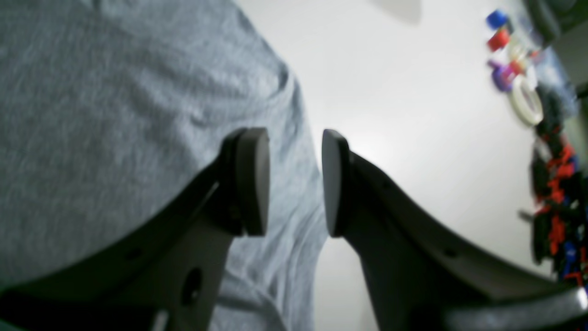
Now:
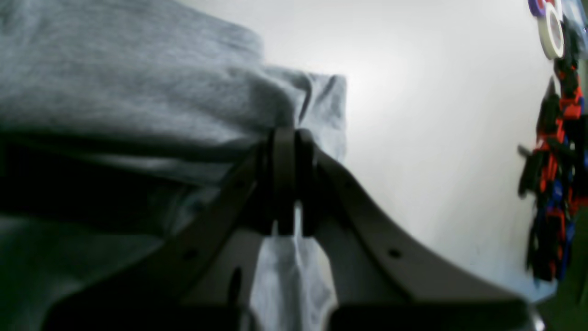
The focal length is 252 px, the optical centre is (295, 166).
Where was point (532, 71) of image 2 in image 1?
[516, 140]
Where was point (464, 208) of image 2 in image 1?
hidden
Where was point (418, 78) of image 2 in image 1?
[407, 152]
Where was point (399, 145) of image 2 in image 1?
hidden
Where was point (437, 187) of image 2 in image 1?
hidden
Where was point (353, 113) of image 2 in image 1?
hidden
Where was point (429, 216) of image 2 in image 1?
hidden
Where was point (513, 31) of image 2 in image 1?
[487, 108]
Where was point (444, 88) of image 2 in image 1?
[434, 158]
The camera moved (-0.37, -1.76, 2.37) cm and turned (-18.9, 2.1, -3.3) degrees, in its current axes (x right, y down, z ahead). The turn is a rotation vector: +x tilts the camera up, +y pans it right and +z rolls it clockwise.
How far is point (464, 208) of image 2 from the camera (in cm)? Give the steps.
Same point in image 1: hidden, so can't triangulate
Estimated depth ~ 39.3 cm
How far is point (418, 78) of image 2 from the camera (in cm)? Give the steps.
Same point in image 1: (407, 152)
Lens distortion: small
Corrected for the turn = (407, 152) rotated by (18.9, -2.1, 3.3) degrees = (407, 72)
Parallax in x = 407 - 418 = -11 px
Pixels from centre = 407 - 295 = 112 px
Depth = (focal length * move right - pixels from centre * move ahead) / parallax = (252 * (-0.37) - 112 * 2.37) / (-11) = (-93.24 - 265.44) / (-11) = -358.68 / (-11) = 32.6 cm
